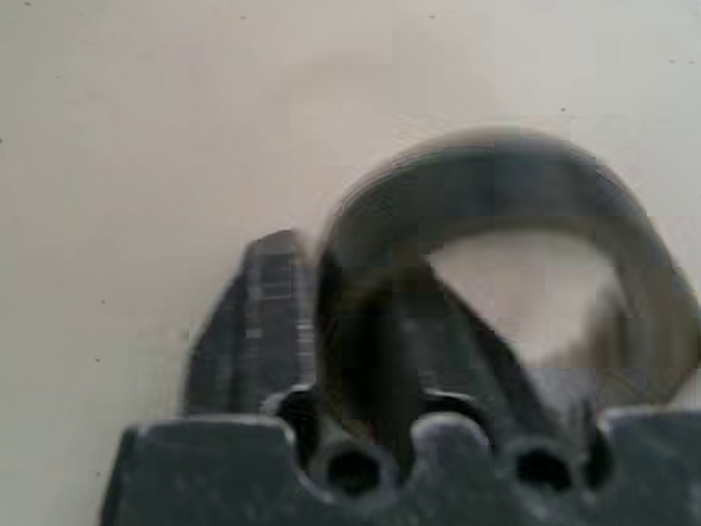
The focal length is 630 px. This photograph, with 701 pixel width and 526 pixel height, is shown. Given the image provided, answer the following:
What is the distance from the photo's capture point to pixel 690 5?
0.14 meters

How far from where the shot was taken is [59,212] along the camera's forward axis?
0.10 m

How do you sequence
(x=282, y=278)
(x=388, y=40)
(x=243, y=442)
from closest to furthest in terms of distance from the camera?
1. (x=243, y=442)
2. (x=282, y=278)
3. (x=388, y=40)

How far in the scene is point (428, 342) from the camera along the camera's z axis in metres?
0.07

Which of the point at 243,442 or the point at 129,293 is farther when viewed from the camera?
the point at 129,293

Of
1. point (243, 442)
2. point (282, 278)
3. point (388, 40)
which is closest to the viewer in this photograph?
point (243, 442)

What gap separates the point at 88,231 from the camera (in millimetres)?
98

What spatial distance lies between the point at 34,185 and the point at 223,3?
4.6 centimetres

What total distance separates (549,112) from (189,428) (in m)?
0.09

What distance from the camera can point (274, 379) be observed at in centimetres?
6.7

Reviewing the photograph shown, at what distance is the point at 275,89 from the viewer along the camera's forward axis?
0.358 ft

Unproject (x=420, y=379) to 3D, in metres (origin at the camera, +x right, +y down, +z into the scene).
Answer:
(0.007, 0.012, 0.068)

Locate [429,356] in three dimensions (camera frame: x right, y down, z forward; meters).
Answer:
(0.009, 0.010, 0.071)

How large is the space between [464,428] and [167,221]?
0.06 metres

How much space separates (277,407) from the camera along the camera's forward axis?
65 mm

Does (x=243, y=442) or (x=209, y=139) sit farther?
(x=209, y=139)

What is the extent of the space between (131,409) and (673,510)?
7.0 centimetres

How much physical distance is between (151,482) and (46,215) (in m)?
0.06

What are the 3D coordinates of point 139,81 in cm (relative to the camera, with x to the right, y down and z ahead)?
(-3.6, -3.1, 10.3)

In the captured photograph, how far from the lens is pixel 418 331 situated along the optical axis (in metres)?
0.07

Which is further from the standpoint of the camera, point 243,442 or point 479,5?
point 479,5

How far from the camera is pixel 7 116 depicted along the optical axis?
0.325ft

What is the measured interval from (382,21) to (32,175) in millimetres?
68
